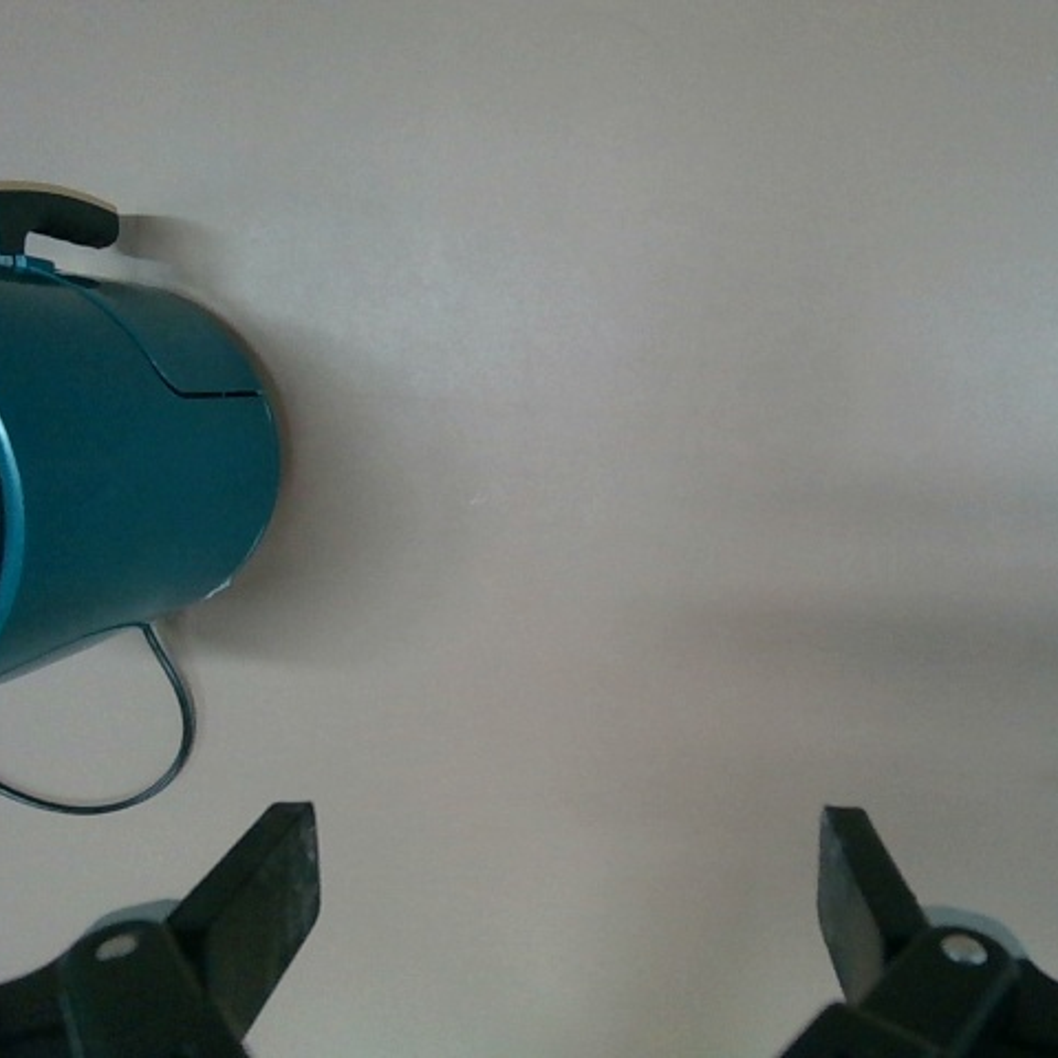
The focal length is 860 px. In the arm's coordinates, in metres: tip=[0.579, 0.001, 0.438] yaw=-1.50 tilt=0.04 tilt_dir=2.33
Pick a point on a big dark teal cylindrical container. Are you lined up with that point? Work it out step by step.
Big dark teal cylindrical container: at (93, 428)
Going straight down, the gripper lands at: (628, 554)
Gap right in the picture ≈ -0.249 m
Gap up in the picture ≈ 0.091 m
Picture right, in the arm's axes = (cos(yaw), sin(yaw)) = (cos(-1.50), sin(-1.50)) = (0.071, -0.997)
Picture up, in the arm's axes = (-sin(yaw), cos(yaw)) = (0.997, 0.071)
Move = gap right × picture right + gap up × picture up = -0.249 × (0.071, -0.997) + 0.091 × (0.997, 0.071) = (0.073, 0.255) m
Goal = tip + move = (0.579, 0.001) + (0.073, 0.255) = (0.652, 0.256) m
Length of the move = √(0.073² + 0.255²) = 0.265 m
Lined up (within 0.02 m)? 0.265 ≥ 0.02, so no
